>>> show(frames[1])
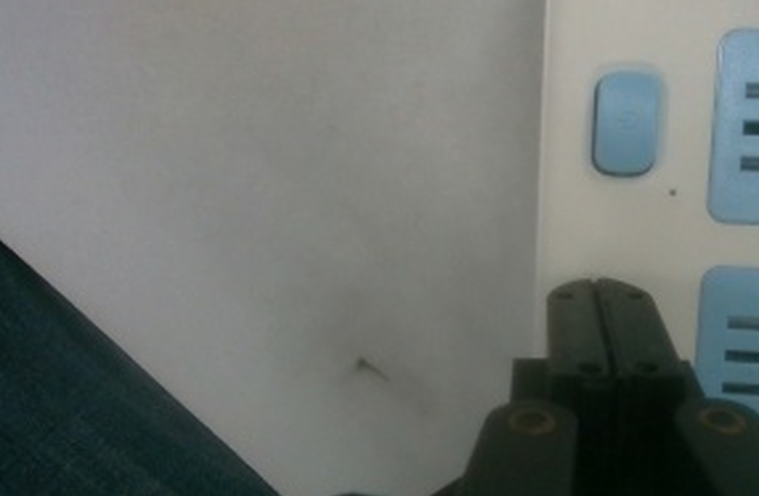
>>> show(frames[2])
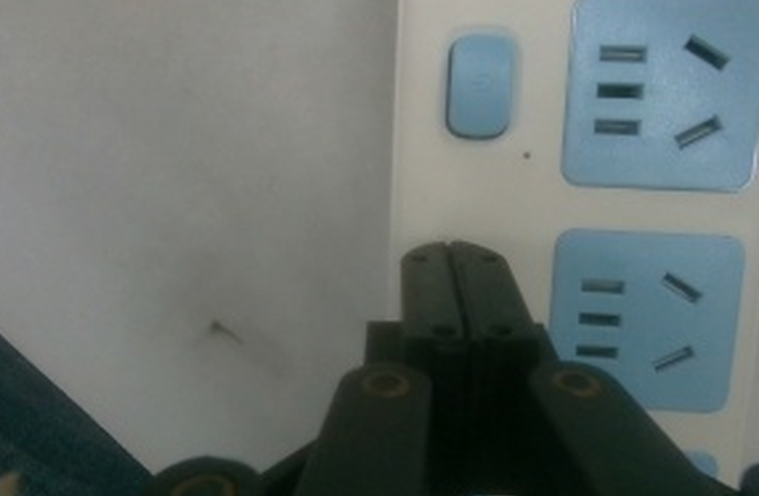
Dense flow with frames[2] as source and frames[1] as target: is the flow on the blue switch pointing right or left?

right

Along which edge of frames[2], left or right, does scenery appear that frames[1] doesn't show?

right

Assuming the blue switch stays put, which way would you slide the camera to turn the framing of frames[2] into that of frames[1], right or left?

left

